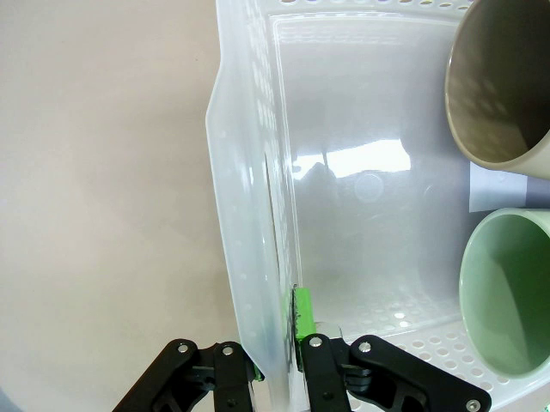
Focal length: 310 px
> What's the distance to the spot at (357, 270) from the camera position, in cm? A rough figure will do. Tell me briefly.
Maybe 17 centimeters.
> How far do you reckon the spot at (210, 359) is from the spot at (357, 270), in cm? A rough figure will do. Tell me briefly.
~10 centimeters
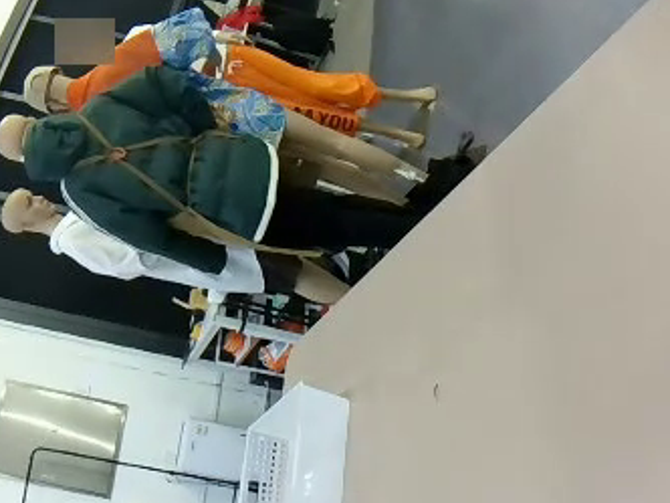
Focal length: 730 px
> What's the distance to the spot at (257, 320) from the camera position, in cm? A rough figure will do. Tell me briefly.
Maybe 339 centimeters.
> How far do you reckon the spot at (662, 299) is from the spot at (543, 487), in cm? A rough figure will do. Tell me briefly.
~18 centimeters
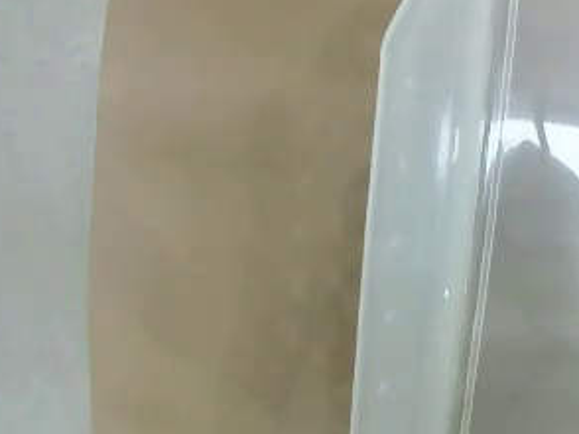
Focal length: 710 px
> What's the distance to the spot at (331, 123) from the camera position, in cm? A rough figure will do. Tell me briefly.
Maybe 16 centimeters.
> How far do you reckon the spot at (526, 324) is from the spot at (52, 320), in cm? A rough figure will do. Tell me briefly.
~13 centimeters
